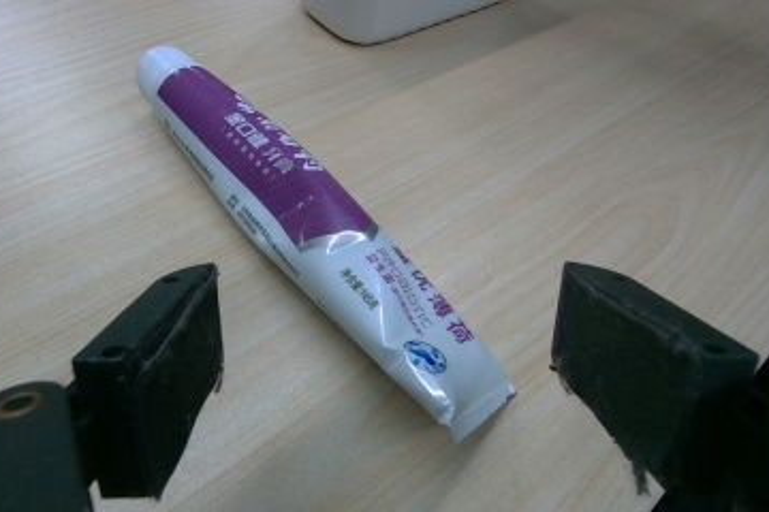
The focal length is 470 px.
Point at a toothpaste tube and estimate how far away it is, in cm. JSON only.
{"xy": [291, 208], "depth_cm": 15.8}
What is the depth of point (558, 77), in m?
0.26
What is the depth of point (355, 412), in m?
0.14
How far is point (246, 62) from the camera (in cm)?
24.5
